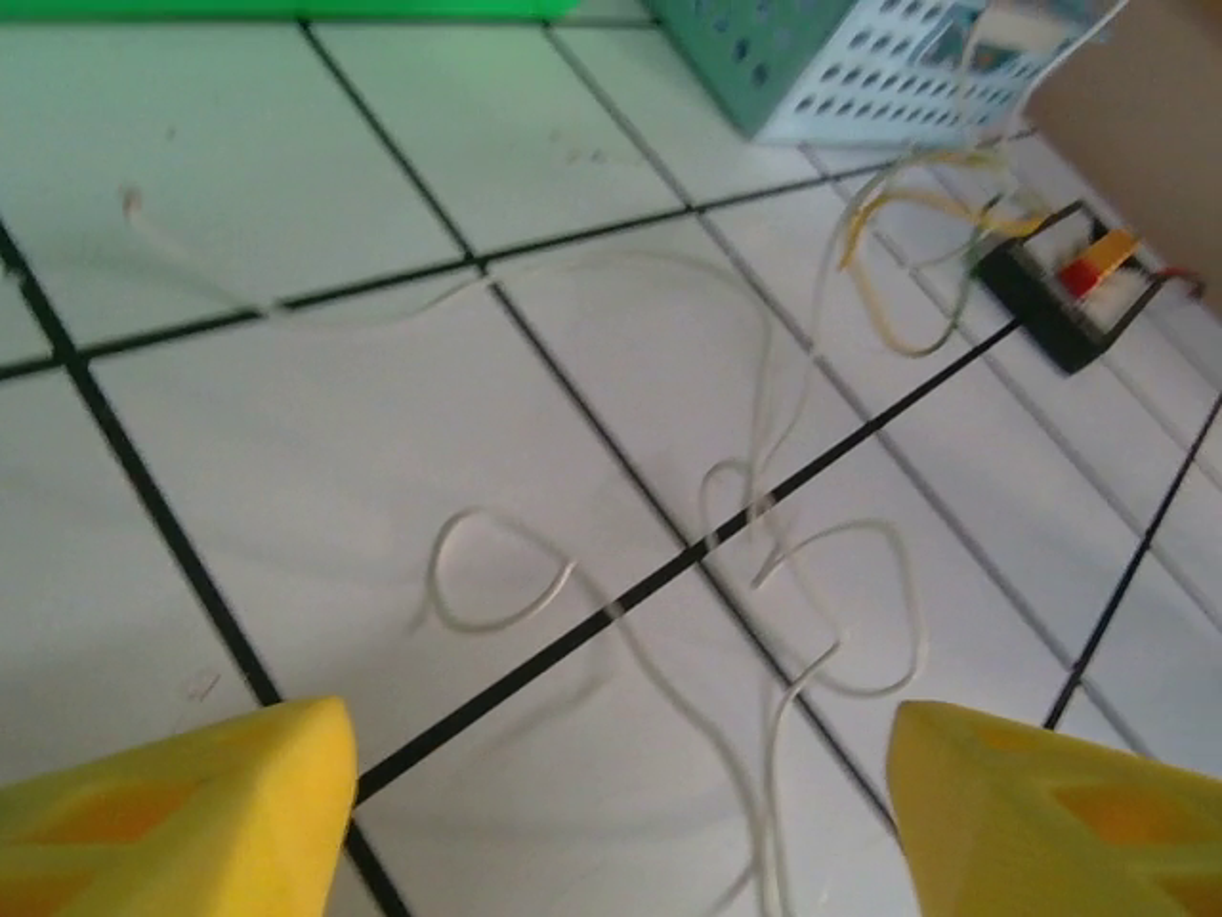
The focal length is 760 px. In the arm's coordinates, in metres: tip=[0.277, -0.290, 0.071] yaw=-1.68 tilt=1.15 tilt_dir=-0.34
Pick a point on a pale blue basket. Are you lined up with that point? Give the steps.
Pale blue basket: at (804, 71)
Where the gripper would land, going straight down: (469, 824)
Gap right in the picture ≈ 0.087 m
Gap up in the picture ≈ 0.264 m
Picture right, in the arm's axes = (cos(yaw), sin(yaw)) = (cos(-1.68), sin(-1.68)) = (-0.109, -0.994)
Picture up, in the arm's axes = (-sin(yaw), cos(yaw)) = (0.994, -0.109)
Move = gap right × picture right + gap up × picture up = 0.087 × (-0.109, -0.994) + 0.264 × (0.994, -0.109) = (0.253, -0.115) m
Goal = tip + move = (0.277, -0.290) + (0.253, -0.115) = (0.530, -0.405) m
Distance to move = √(0.253² + (-0.115)²) = 0.278 m
Lined up (within 0.02 m)? 0.278 ≥ 0.02, so no
